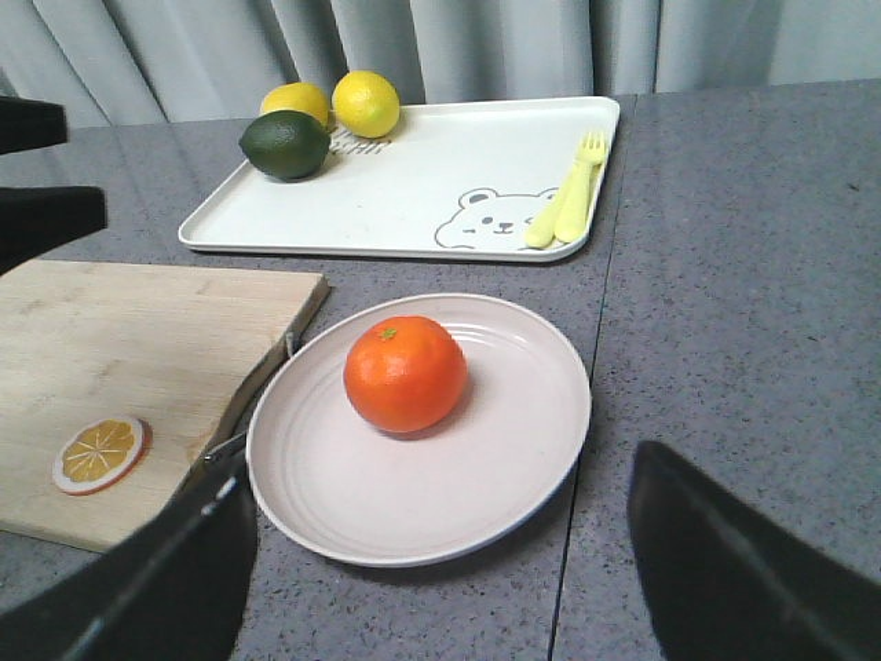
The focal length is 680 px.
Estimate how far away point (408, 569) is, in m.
0.337
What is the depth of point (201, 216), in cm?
65.0
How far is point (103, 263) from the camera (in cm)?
60.2
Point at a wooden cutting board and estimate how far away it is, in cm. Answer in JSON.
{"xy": [172, 347], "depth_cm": 49.0}
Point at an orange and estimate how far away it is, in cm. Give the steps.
Position in the image: (405, 372)
Endpoints: (363, 416), (447, 332)
Apparent size = √((447 − 363)² + (416 − 332)²) = 119 px
Actual size ≈ 6.8 cm
Distance = focal length × actual size / apparent size = 680 × 6.8 / 119 = 38.9 cm
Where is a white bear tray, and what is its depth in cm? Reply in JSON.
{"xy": [454, 186], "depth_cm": 61.5}
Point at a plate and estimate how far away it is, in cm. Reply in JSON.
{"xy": [368, 496], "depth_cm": 37.0}
